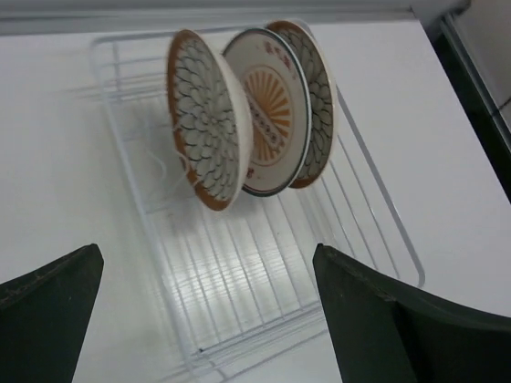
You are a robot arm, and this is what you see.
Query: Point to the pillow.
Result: Not found
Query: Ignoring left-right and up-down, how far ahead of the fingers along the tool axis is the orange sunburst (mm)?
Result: 300 mm
